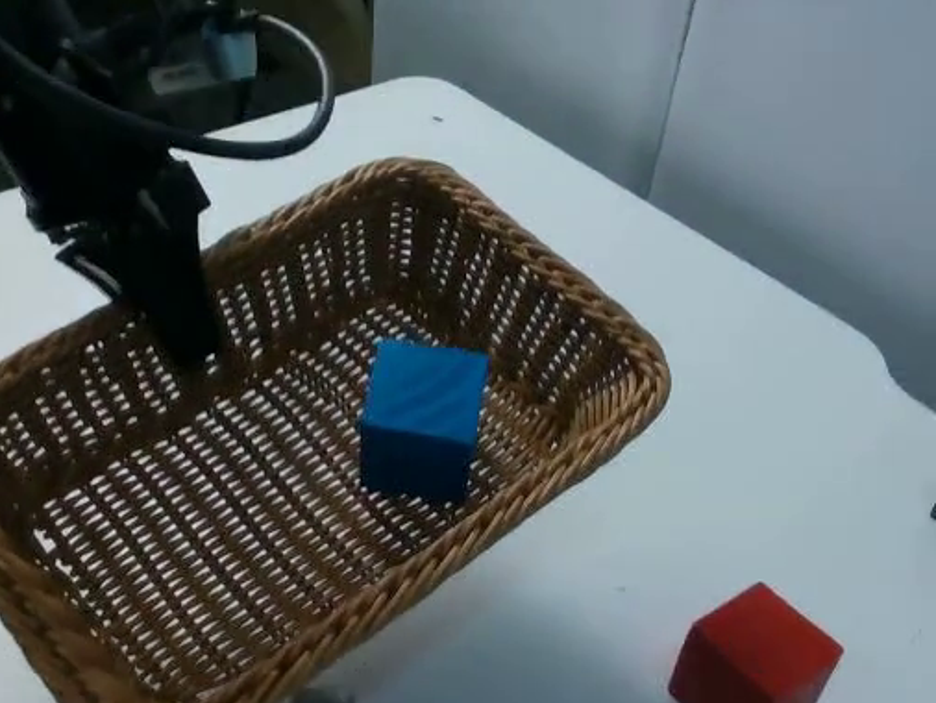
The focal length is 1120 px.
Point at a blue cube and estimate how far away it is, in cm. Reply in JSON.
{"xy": [420, 419], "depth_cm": 45.4}
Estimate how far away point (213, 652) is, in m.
0.448
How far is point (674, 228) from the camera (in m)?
0.869
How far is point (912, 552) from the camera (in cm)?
62.5
